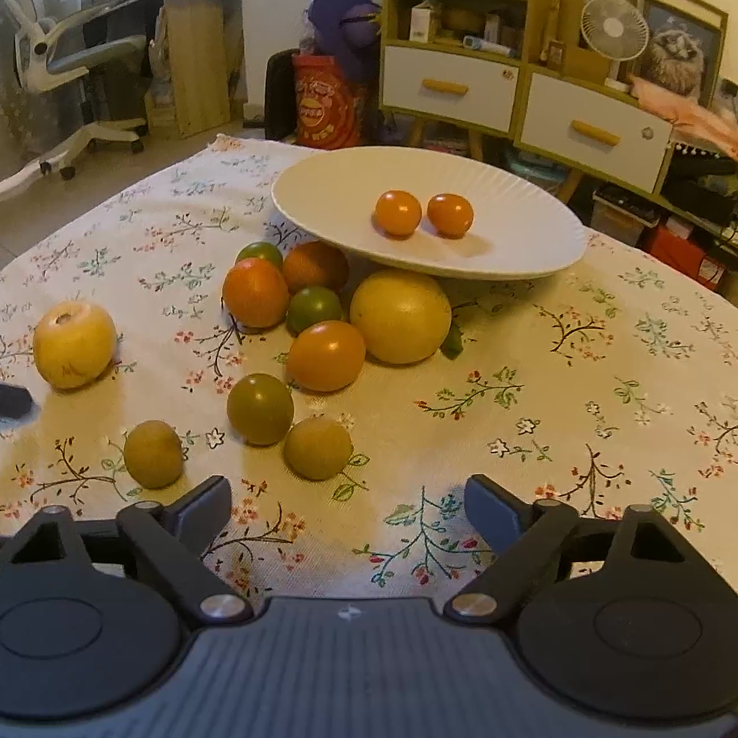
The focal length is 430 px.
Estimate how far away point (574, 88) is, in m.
0.699
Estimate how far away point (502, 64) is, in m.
0.752
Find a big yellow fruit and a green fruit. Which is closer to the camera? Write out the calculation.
Big yellow fruit: pixel (399, 315), depth ≈ 19.5 cm
Green fruit: pixel (260, 409), depth ≈ 16.6 cm
Comparison: 16.6 < 19.5
Closer to the camera: green fruit
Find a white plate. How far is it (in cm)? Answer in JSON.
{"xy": [329, 188], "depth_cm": 28.7}
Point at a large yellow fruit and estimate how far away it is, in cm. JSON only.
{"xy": [74, 344], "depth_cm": 17.9}
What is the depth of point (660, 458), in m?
0.169
